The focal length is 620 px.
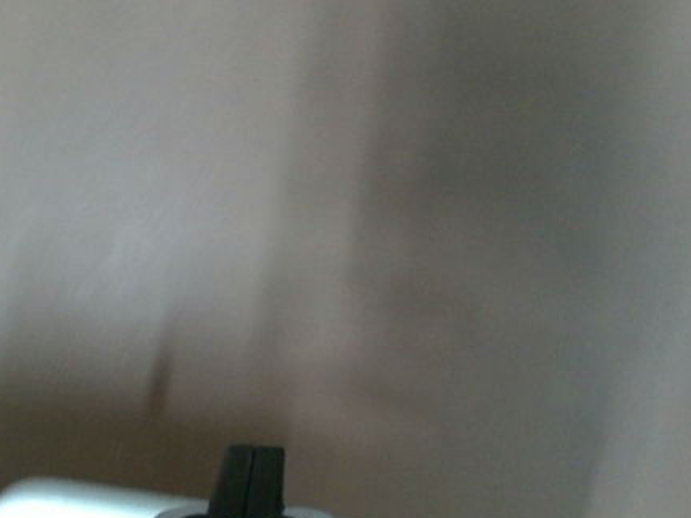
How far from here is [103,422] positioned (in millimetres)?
336

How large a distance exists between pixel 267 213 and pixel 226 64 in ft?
0.27

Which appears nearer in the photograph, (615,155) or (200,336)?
(200,336)

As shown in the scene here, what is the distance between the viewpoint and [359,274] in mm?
347

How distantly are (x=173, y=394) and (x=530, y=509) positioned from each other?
0.22 metres

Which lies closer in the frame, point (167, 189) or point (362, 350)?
point (167, 189)

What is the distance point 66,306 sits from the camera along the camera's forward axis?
325mm

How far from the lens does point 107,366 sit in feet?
1.09

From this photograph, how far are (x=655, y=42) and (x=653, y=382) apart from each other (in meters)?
0.20

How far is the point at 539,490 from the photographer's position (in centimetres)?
38.1

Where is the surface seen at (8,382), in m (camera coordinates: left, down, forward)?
(0.185, 0.068, 0.325)

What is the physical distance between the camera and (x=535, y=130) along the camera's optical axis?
1.152 ft

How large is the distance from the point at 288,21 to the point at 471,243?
157mm

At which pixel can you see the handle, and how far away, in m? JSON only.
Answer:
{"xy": [50, 509], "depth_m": 0.223}

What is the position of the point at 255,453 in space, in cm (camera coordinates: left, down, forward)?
(2.3, 4.9, 15.5)

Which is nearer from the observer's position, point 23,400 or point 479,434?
point 23,400

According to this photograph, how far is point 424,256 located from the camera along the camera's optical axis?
13.83 inches

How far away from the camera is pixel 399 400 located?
0.36 metres
